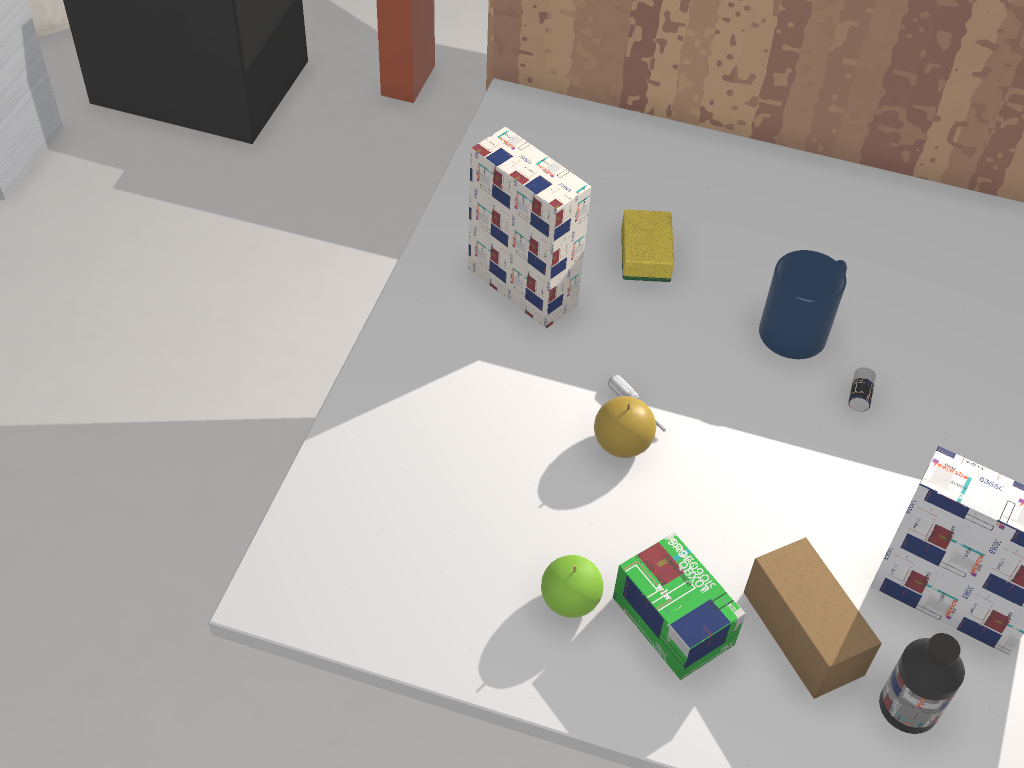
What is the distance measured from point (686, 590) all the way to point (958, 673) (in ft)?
0.899

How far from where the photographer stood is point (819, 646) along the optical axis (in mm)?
1347

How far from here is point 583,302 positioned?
1725 mm

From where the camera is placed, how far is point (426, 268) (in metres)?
1.752

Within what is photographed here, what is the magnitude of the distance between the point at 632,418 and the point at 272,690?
41.14 inches

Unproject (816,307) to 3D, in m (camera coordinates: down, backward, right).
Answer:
(-0.091, -1.604, 0.363)

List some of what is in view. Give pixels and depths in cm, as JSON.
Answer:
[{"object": "sponge", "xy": [647, 245], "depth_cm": 174.4}, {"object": "bottle", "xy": [922, 683], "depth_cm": 130.2}]

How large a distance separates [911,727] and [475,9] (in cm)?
256.5

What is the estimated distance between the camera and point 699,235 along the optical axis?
5.938ft

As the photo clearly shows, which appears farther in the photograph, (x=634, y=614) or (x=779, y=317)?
(x=779, y=317)

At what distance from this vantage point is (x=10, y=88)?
9.505 ft

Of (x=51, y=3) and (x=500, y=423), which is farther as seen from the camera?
(x=51, y=3)

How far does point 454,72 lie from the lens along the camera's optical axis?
3.336 metres

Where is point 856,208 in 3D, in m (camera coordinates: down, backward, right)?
(-0.242, -1.855, 0.474)

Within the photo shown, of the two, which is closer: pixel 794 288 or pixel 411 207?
pixel 794 288

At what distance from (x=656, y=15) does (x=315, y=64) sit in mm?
1675

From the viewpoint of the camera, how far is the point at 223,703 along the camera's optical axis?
2263mm

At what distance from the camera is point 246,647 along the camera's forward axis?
233.0 centimetres
